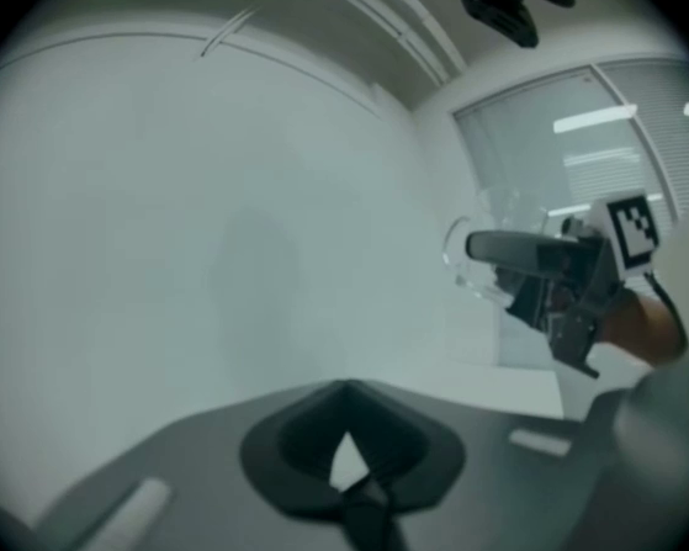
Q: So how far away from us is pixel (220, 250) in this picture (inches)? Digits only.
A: 14
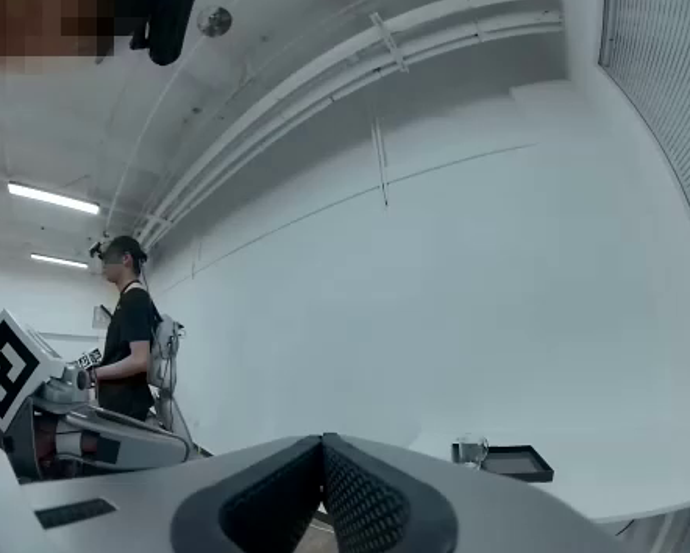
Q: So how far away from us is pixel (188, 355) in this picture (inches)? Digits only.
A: 90
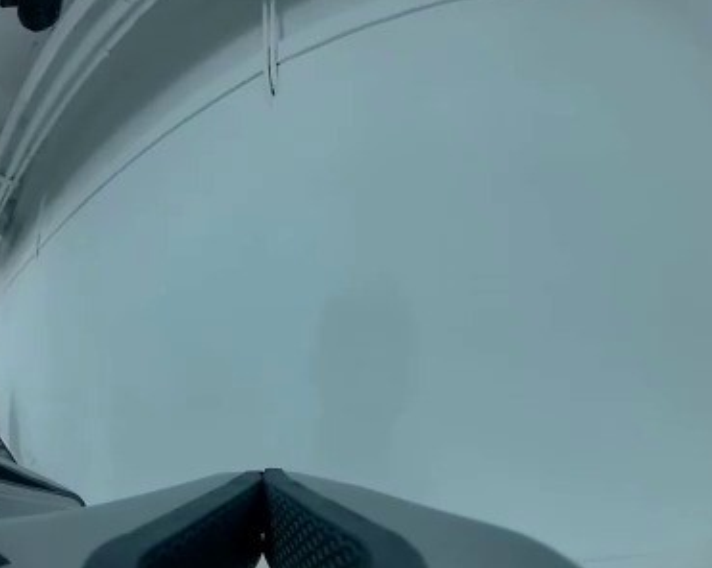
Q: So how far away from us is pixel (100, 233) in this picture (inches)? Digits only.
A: 42
